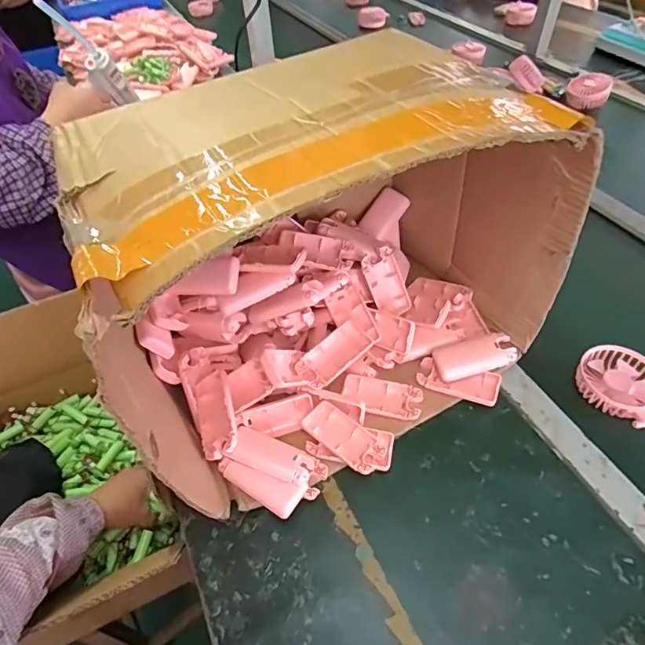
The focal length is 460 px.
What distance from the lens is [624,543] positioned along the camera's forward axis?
1.449 feet

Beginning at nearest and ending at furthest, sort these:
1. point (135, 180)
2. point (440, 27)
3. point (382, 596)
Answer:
point (135, 180) → point (382, 596) → point (440, 27)

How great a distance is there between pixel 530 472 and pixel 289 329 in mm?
310

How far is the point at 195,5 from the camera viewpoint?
1666mm

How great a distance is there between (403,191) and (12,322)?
59.4 centimetres

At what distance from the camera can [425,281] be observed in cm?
65.5

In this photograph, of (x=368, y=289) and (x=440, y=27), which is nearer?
(x=368, y=289)

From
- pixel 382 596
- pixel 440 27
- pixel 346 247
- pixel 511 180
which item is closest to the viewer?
pixel 382 596

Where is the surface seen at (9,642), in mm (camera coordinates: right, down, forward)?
(-249, 254, 363)

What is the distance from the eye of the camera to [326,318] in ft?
1.916

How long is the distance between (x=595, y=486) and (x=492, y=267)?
0.264 meters

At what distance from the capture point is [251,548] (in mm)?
465

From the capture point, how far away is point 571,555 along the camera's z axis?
43.9 centimetres

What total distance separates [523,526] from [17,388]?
72.7cm

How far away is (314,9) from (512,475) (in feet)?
7.245

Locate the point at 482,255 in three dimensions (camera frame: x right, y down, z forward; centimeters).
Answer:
(20.0, -8.3, 56.7)

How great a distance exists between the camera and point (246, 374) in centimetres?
51.5

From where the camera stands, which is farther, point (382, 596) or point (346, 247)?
point (346, 247)

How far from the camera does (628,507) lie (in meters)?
0.461

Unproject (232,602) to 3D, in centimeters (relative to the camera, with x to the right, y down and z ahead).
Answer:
(-8.6, 26.7, 43.5)

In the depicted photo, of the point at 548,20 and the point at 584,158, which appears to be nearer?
the point at 584,158

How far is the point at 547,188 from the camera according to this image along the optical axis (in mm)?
434

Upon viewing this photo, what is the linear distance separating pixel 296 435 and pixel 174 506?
0.509 feet
